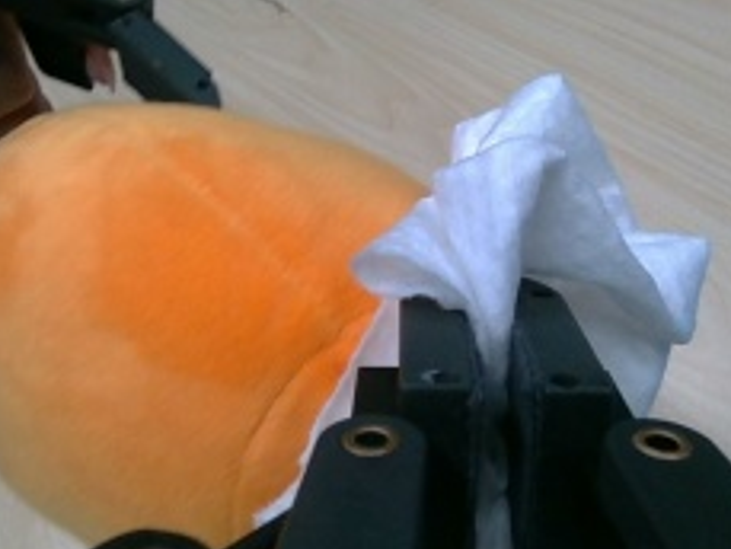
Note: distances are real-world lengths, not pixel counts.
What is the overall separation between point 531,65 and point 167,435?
27.1 cm

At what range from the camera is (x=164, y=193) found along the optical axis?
5.29 inches

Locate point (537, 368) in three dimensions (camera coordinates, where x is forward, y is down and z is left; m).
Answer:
(0.076, 0.010, -0.019)

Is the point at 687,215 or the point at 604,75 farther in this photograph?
the point at 604,75

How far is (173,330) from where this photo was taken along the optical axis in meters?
0.129

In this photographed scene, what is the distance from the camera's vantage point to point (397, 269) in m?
0.096

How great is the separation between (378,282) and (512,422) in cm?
2.8

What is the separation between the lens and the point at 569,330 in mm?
85

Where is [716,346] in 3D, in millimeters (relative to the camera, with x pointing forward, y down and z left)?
(202, 22, -106)

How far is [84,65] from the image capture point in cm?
20.4

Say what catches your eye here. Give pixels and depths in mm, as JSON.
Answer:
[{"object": "crumpled white wipe", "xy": [560, 215], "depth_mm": 95}]

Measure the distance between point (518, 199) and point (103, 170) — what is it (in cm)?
8.3

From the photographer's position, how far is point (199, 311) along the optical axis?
0.425ft

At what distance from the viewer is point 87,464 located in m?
0.116

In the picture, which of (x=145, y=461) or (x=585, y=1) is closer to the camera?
(x=145, y=461)

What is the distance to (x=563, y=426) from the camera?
2.85 inches

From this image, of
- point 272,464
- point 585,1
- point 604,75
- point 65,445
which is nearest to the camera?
point 272,464

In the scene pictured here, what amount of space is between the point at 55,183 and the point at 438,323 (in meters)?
0.085
